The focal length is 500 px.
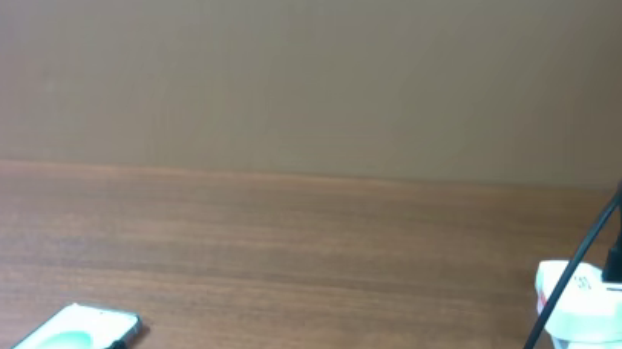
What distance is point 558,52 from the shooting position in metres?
0.538

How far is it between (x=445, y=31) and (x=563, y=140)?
198mm

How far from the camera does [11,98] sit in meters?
0.696

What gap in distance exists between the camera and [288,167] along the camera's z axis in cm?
66.0

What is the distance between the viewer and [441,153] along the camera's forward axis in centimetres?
61.2

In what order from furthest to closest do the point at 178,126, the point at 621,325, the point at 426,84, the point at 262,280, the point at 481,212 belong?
the point at 178,126, the point at 426,84, the point at 481,212, the point at 262,280, the point at 621,325

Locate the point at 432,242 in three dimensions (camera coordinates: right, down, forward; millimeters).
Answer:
(124, 69, 490)

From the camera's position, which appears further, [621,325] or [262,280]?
[262,280]

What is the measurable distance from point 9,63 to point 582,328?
2.324ft

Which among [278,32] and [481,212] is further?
[278,32]

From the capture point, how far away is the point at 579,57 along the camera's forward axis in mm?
535

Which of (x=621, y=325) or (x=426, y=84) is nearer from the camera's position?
(x=621, y=325)

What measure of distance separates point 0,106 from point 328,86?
1.428ft

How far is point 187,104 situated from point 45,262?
0.253m

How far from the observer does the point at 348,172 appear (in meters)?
0.647

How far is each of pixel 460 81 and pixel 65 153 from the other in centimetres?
53.0

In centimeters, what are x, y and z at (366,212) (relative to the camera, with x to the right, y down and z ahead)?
(6.4, 4.2, 55.5)

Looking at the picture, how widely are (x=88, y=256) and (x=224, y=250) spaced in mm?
126

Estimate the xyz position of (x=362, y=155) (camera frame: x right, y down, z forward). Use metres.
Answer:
(0.067, -0.024, 0.633)

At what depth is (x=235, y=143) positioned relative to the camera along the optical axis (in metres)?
0.660

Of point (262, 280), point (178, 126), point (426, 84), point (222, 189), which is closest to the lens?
point (262, 280)

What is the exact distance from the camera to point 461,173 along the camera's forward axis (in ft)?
2.027

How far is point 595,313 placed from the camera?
0.303m
